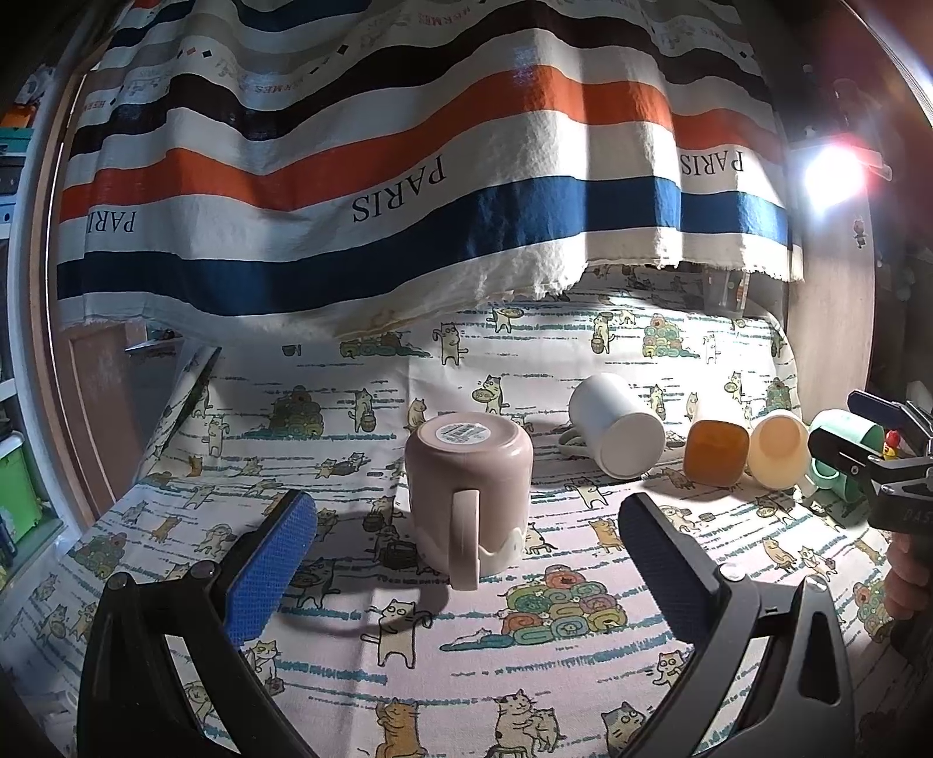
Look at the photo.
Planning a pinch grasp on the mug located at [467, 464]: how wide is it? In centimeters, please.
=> 7.5 cm
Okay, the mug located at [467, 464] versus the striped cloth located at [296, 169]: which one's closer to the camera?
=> the mug
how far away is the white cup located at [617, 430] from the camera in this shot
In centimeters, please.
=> 30.6 cm
